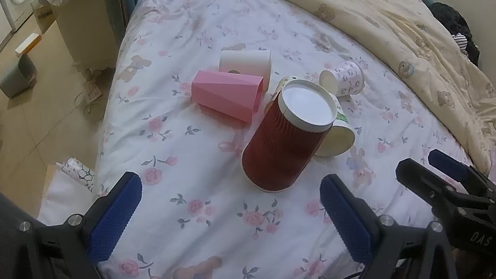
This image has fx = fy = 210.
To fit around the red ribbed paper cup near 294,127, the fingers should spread 6 cm.
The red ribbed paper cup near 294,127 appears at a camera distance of 18 cm.
